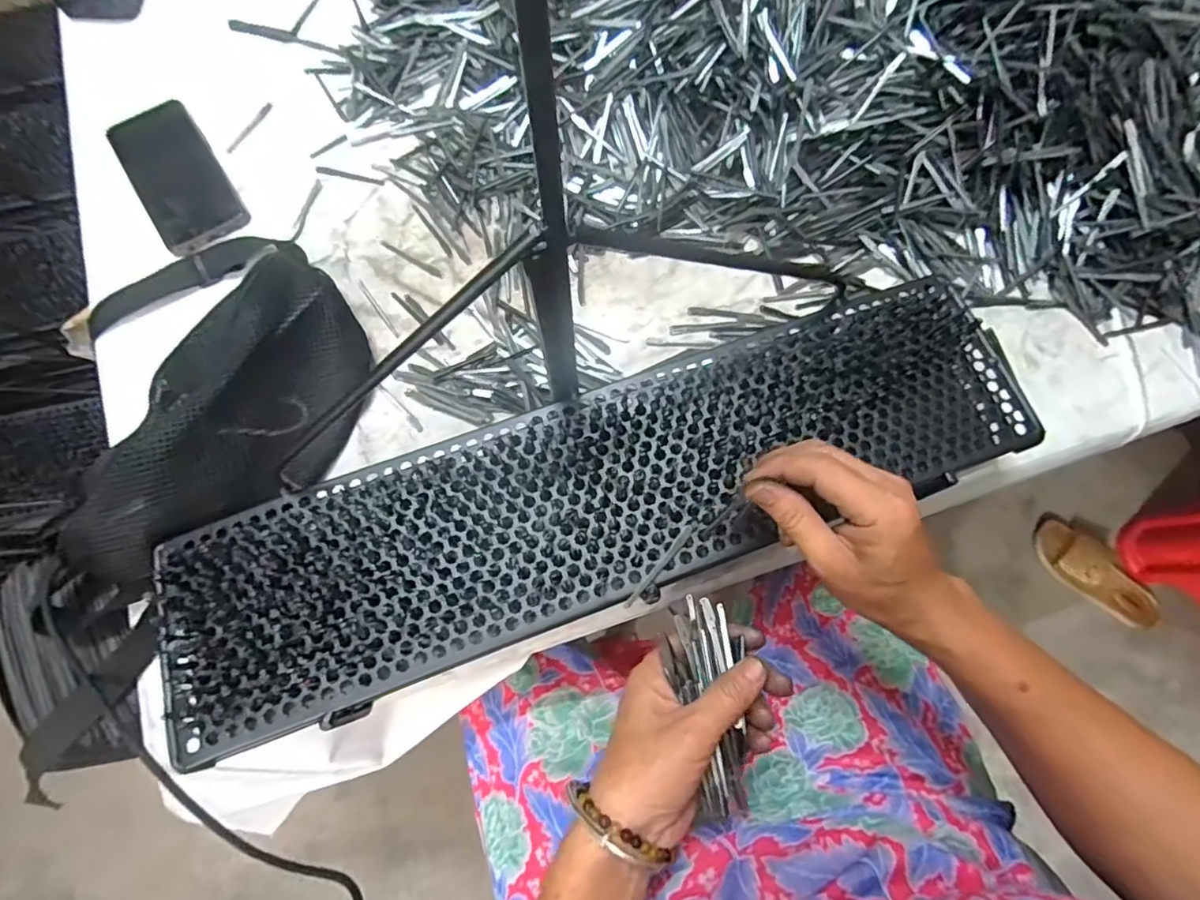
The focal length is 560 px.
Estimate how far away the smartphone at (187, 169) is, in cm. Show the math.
Edge pixels: (140, 112), (213, 242)
Real size across the line of sight ≈ 13.9 cm
Size in the image = √((213 - 140)² + (242 - 112)²) = 149 px
Depth = focal length · real size / size in the image = 560 · 13.9 / 149 = 52.2 cm
